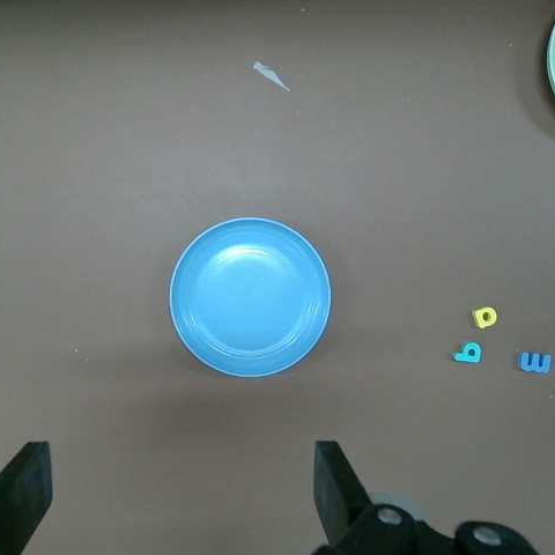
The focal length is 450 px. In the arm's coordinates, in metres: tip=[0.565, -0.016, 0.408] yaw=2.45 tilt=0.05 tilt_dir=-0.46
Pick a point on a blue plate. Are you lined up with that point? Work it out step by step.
Blue plate: pixel (250, 289)
Spot straight below the gripper: (218, 299)
Gap right in the image ≈ 0.041 m
Gap up in the image ≈ 0.013 m
Image right, in the arm's axes = (cos(yaw), sin(yaw)) = (cos(2.45), sin(2.45)) = (-0.770, 0.638)
Image up, in the arm's axes = (-sin(yaw), cos(yaw)) = (-0.638, -0.770)
Move = gap right * image right + gap up * image up = 0.041 * (-0.770, 0.638) + 0.013 * (-0.638, -0.770) = (-0.040, 0.016) m
Target = tip + move = (0.565, -0.016) + (-0.040, 0.016) = (0.525, 0.000) m
Distance to move = sqrt((-0.040)^2 + 0.016^2) = 0.043 m
Lined up (within 0.02 m)? 0.043 >= 0.02, so no
